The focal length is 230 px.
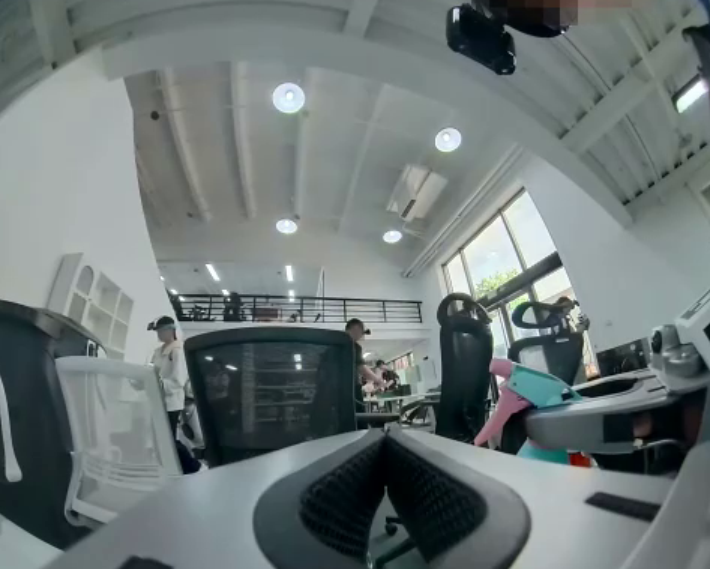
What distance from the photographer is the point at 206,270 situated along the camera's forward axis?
588.8 centimetres

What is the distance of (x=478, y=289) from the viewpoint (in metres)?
5.018

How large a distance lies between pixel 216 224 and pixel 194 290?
1960 mm

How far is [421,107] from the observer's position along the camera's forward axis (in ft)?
12.219

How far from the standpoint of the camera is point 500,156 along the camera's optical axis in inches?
141.50

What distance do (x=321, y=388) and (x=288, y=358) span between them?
118 millimetres

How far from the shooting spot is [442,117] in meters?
3.824

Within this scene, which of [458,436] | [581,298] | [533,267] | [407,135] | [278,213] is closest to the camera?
[458,436]

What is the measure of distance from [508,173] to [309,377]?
16.627 ft

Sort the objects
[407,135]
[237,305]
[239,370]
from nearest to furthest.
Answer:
[239,370], [407,135], [237,305]

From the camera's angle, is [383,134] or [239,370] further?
[383,134]

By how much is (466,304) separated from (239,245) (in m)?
6.537

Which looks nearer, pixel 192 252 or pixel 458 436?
pixel 458 436

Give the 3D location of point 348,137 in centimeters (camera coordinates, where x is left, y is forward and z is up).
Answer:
(18.0, 457.7, 317.6)

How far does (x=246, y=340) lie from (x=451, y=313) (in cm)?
73.3

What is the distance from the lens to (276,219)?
652.3 cm

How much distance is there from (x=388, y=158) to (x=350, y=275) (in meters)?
3.205

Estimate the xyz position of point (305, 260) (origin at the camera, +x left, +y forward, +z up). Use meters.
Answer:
(1.392, 6.419, 0.687)

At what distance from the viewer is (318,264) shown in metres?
6.450

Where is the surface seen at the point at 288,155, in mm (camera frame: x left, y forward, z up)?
(1601, 5149, 3103)

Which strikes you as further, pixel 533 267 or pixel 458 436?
pixel 533 267

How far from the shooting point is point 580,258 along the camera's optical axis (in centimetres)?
254.5

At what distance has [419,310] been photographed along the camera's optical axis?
21.503 feet
